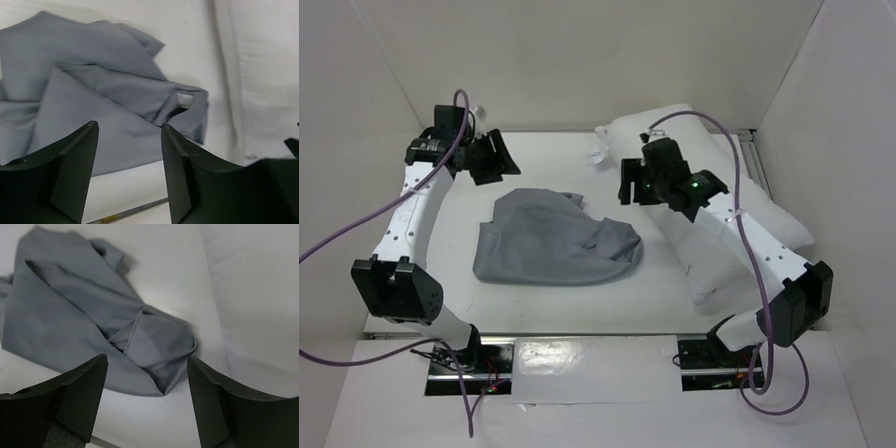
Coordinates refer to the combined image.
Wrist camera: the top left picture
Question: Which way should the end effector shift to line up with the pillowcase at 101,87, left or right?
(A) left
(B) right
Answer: A

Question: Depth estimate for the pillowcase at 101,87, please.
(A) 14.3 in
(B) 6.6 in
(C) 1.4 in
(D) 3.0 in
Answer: A

